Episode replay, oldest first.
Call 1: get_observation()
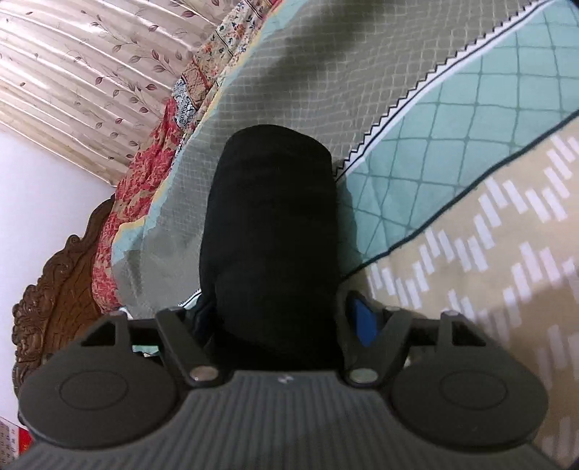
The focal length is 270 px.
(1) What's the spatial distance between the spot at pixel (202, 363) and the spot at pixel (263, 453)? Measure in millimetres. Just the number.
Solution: 31
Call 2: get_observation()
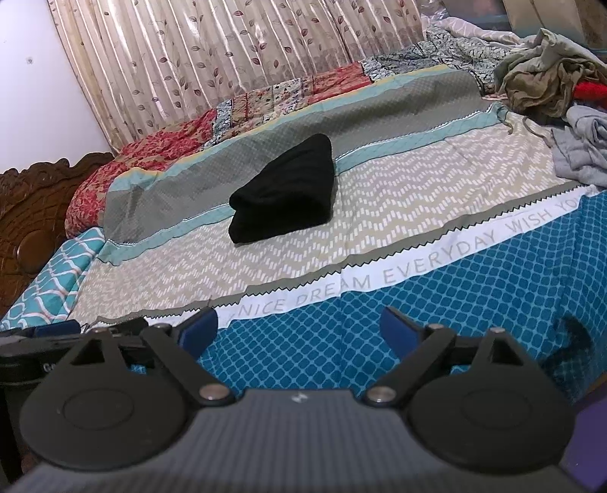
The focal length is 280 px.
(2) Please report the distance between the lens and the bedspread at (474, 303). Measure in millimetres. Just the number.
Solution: 212
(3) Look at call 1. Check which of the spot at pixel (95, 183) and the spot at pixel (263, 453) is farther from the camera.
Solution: spot at pixel (95, 183)
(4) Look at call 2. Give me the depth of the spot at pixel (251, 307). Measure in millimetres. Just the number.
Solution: 347
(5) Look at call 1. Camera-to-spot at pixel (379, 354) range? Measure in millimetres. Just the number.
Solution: 64
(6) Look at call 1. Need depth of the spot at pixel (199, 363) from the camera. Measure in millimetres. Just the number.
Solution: 60
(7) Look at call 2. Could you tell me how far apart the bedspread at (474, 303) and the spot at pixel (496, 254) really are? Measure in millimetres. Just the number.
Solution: 65
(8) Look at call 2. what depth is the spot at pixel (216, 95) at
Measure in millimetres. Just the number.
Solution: 1304
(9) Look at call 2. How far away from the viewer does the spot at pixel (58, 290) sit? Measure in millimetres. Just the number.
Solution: 620
